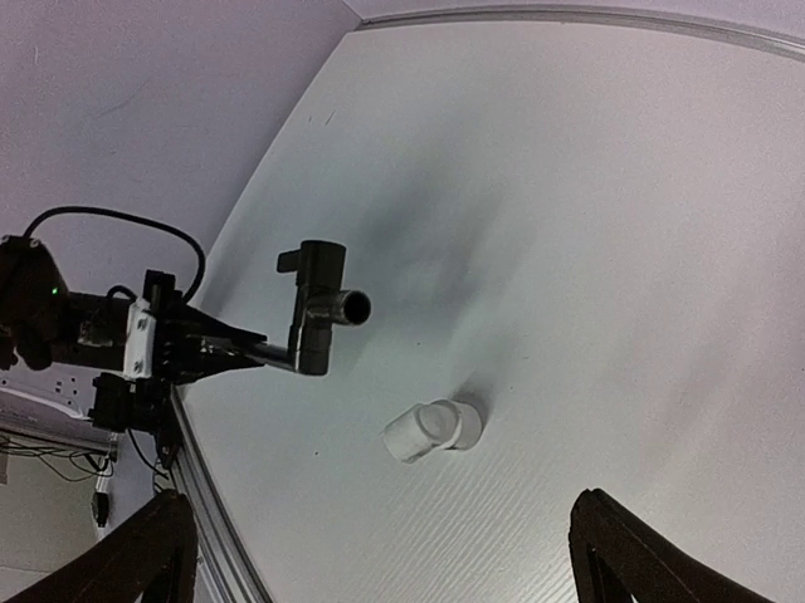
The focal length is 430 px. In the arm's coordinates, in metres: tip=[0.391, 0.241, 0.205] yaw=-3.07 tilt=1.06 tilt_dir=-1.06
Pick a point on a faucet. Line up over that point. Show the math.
Faucet: at (317, 308)
Going straight down, the gripper lands at: (595, 489)
Offset right in the image ≈ -0.113 m
Offset up in the image ≈ 0.113 m
Image right, in the arm's axes = (cos(yaw), sin(yaw)) = (cos(-3.07), sin(-3.07)) = (-0.997, -0.072)
Image up, in the arm's axes = (-sin(yaw), cos(yaw)) = (0.072, -0.997)
Move = offset right · image right + offset up · image up = -0.113 · (-0.997, -0.072) + 0.113 · (0.072, -0.997) = (0.121, -0.105) m
New position = tip + move = (0.391, 0.241) + (0.121, -0.105) = (0.512, 0.136) m
Distance to move = √(0.121² + (-0.105)²) = 0.160 m
Lined up before moving (within 0.02 m)? 0.160 ≥ 0.02, so no
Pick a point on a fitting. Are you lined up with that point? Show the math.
Fitting: at (432, 430)
Going straight down, the gripper lands at: (595, 489)
Offset right in the image ≈ -0.095 m
Offset up in the image ≈ 0.050 m
Image right, in the arm's axes = (cos(yaw), sin(yaw)) = (cos(-3.07), sin(-3.07)) = (-0.997, -0.072)
Image up, in the arm's axes = (-sin(yaw), cos(yaw)) = (0.072, -0.997)
Move = offset right · image right + offset up · image up = -0.095 · (-0.997, -0.072) + 0.050 · (0.072, -0.997) = (0.098, -0.043) m
New position = tip + move = (0.391, 0.241) + (0.098, -0.043) = (0.489, 0.198) m
Distance to move = √(0.098² + (-0.043)²) = 0.107 m
Lined up (within 0.02 m)? 0.107 ≥ 0.02, so no
